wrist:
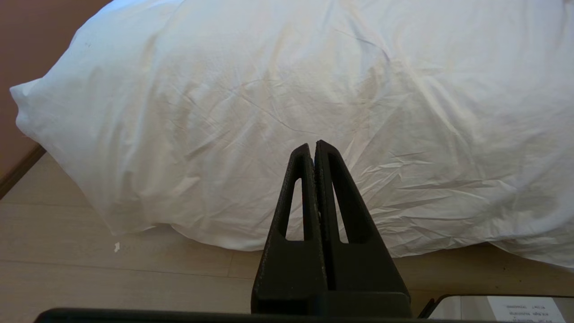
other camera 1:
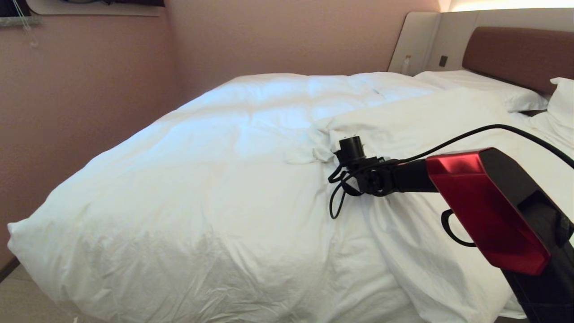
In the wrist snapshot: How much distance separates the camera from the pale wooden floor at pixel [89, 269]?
about 81.2 cm
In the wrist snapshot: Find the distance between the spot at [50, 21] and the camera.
about 123.8 cm
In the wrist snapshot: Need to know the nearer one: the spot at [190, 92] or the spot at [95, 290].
the spot at [190, 92]
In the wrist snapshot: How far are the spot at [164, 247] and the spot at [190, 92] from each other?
about 55.8 cm
